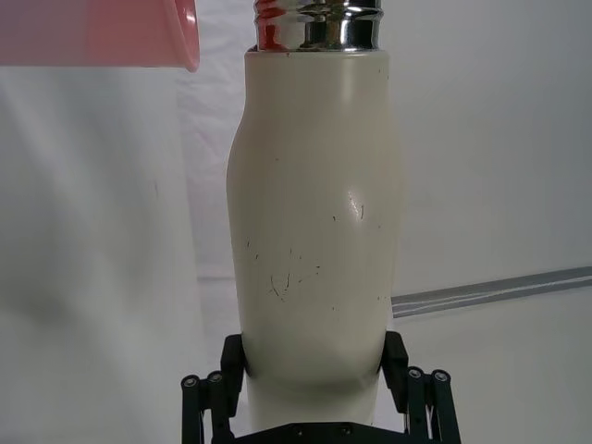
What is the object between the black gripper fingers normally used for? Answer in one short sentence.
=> It is normally used for holding and carrying drinks.
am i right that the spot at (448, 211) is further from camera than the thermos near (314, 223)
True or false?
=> True
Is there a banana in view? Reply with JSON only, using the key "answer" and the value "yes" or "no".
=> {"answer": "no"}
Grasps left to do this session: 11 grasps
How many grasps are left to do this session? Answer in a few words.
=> 11 grasps
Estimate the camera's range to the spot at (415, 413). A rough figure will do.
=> 13 centimetres
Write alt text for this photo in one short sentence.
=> A scuffed cream bottle with a shiny metal neck sits between black gripper fingers, with part of a pink object at the top left.
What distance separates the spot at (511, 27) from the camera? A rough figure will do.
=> 73 centimetres
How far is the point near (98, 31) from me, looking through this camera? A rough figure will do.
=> 9 centimetres
